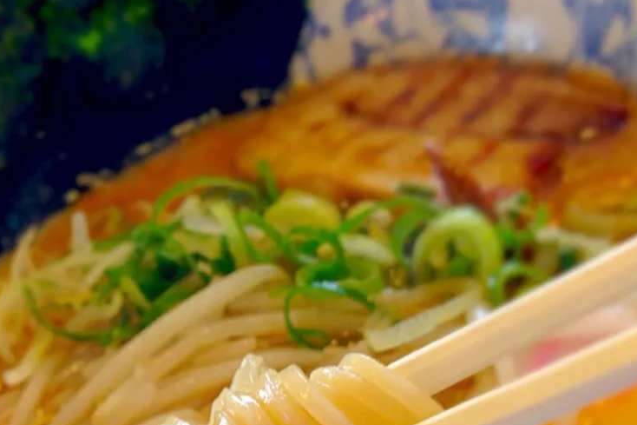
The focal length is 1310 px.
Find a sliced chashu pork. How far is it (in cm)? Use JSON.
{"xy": [440, 115], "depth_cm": 29.9}
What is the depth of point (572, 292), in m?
0.19
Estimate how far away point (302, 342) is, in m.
0.23
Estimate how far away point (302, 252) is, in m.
0.24
